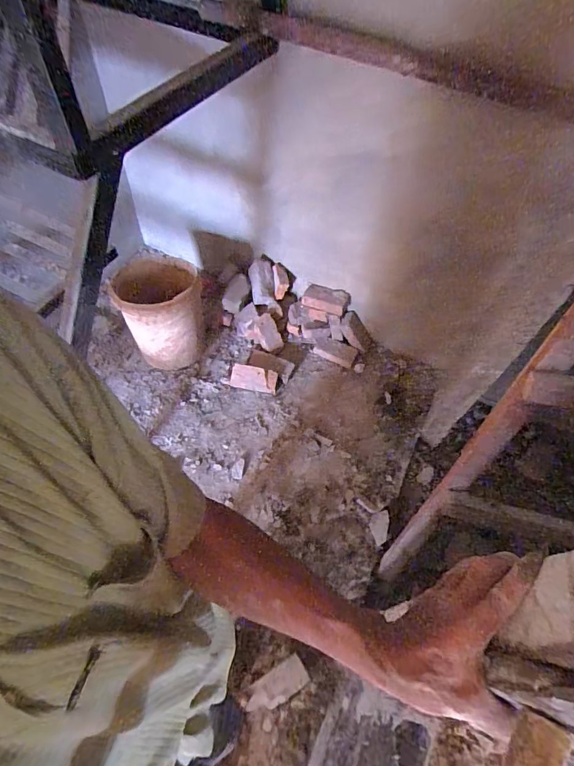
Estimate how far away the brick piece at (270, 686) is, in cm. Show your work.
Endpoints: (244, 710), (304, 665)
Actual span ≈ 19.6 cm
Span in pixels = √((304 - 244)² + (710 - 665)²) = 75 px
Focal length ≈ 410 px
Depth = focal length · actual span / span in pixels = 410 · 19.6 / 75 = 107.1 cm
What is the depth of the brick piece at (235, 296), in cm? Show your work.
Endpoints: (245, 275), (226, 312)
Actual span ≈ 17.1 cm
Span in pixels = √((245 - 226)² + (312 - 275)²) = 42 px
Depth = focal length · actual span / span in pixels = 410 · 17.1 / 42 = 166.9 cm
